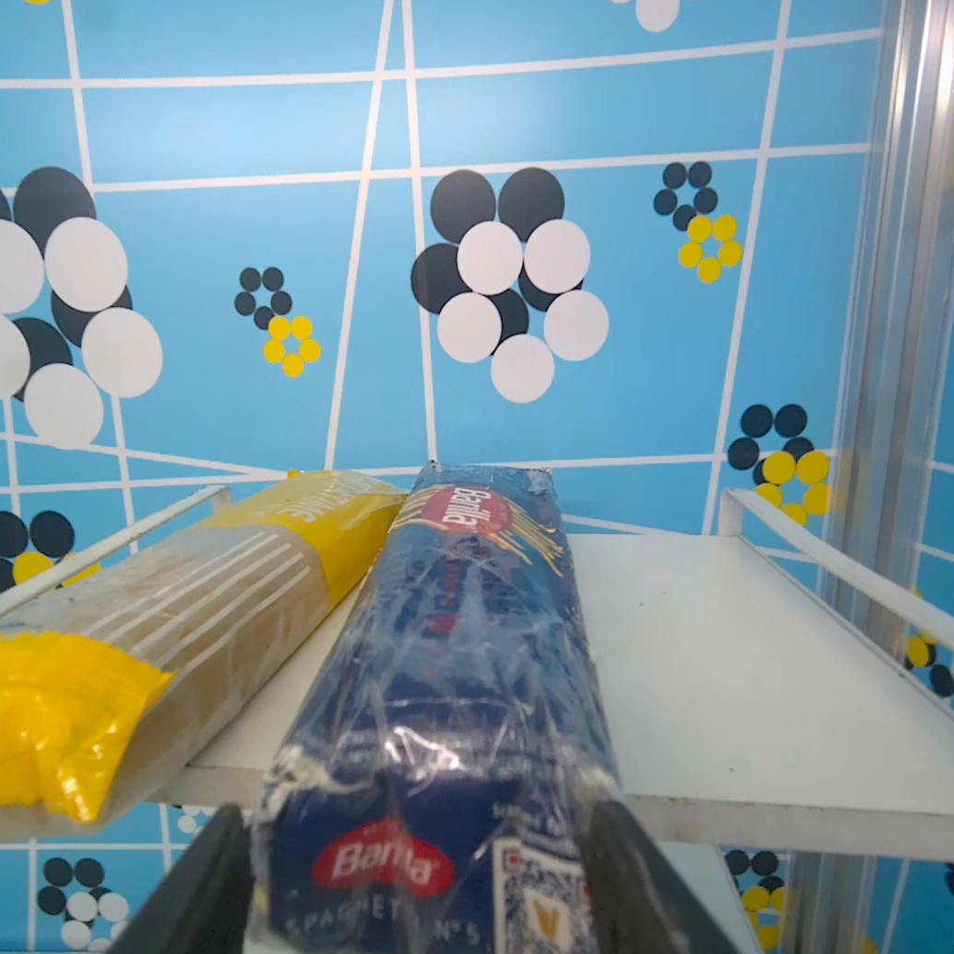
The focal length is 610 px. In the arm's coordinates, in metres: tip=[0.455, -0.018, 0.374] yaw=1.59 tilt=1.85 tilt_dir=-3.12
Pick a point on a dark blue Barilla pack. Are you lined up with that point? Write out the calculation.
Dark blue Barilla pack: at (438, 780)
Spot straight below the gripper: (411, 836)
Error right in the image ≈ 0.005 m
Error up in the image ≈ 0.003 m
Image right, in the arm's axes = (cos(yaw), sin(yaw)) = (cos(1.59), sin(1.59)) = (-0.019, 1.000)
Image up, in the arm's axes = (-sin(yaw), cos(yaw)) = (-1.000, -0.019)
Move = error right × image right + error up × image up = 0.005 × (-0.019, 1.000) + 0.003 × (-1.000, -0.019) = (-0.003, 0.005) m
Goal = tip + move = (0.455, -0.018) + (-0.003, 0.005) = (0.452, -0.013) m
Length of the move = √((-0.003)² + 0.005²) = 0.006 m
Lined up (within 0.02 m)? 0.006 < 0.02, so yes
